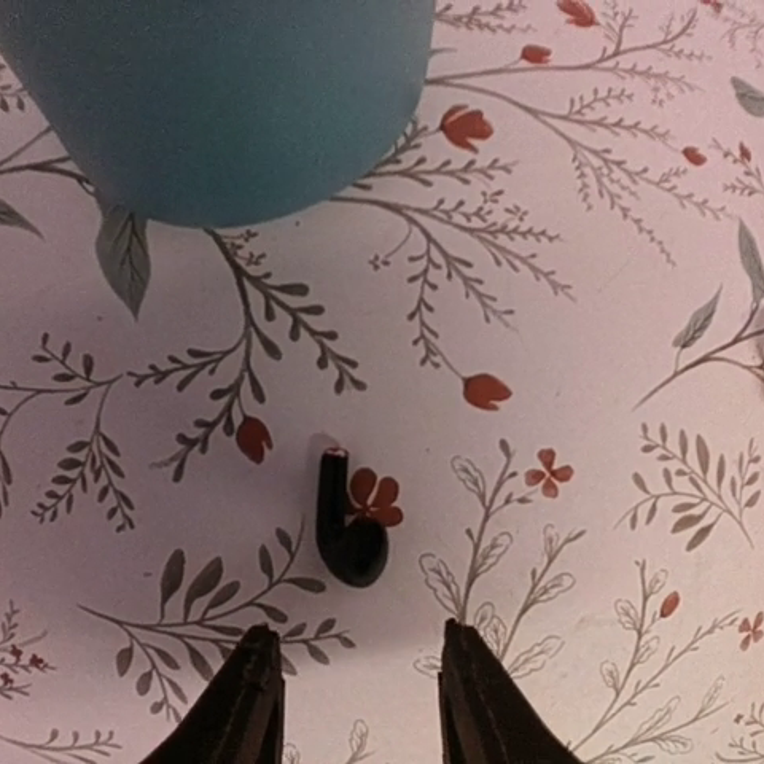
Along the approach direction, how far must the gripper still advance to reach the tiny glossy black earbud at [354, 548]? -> about 3.1 cm
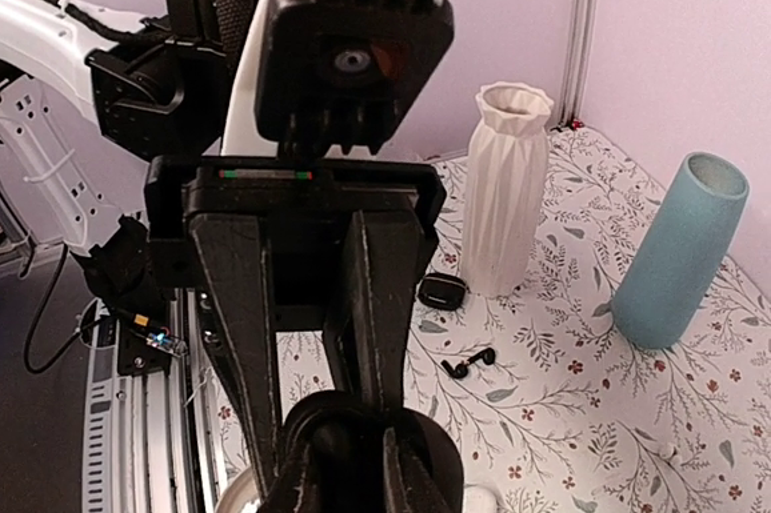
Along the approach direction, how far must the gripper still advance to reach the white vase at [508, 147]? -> about 30.7 cm
